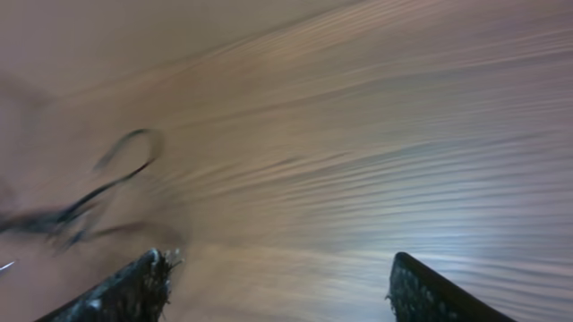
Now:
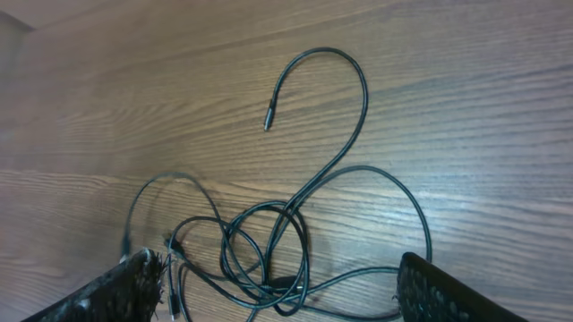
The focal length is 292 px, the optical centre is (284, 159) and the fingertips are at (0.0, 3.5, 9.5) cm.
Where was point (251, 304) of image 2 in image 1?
out of view
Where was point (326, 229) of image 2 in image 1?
[327, 293]
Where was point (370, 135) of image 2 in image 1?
[365, 199]
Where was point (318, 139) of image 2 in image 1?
[314, 203]
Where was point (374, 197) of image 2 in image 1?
[374, 261]
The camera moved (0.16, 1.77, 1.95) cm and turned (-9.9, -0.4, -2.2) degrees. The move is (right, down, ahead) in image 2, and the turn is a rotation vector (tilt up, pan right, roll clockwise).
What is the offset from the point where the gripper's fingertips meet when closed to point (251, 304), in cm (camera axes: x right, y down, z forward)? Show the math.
In image 1: out of view, so can't triangulate
Depth by eye ≈ 31.5 cm
Right of the camera ≈ -3.6 cm
Down from the camera ≈ 15.8 cm
From the fingertips = (right, down, depth) − fingertips = (-3.6, 15.8, 31.5) − (0.0, 3.5, 9.5) = (-3.6, 12.3, 22.0) cm
Between the fingers? no
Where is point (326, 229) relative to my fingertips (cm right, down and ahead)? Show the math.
In image 1: (327, 293)
Lens distortion: small, but the point shifts too little to triangulate reliably
Depth by eye ≈ 31.1 cm
Right of the camera = (x − centre x) × depth / focal length = (326 − 284) × 31.1 / 292 = 4.5 cm
Down from the camera = (y − centre y) × depth / focal length = (229 − 159) × 31.1 / 292 = 7.5 cm
From the fingertips = (right, down, depth) − fingertips = (4.5, 7.5, 31.1) − (0.0, 3.5, 9.5) = (4.5, 4.0, 21.6) cm
Between the fingers? no
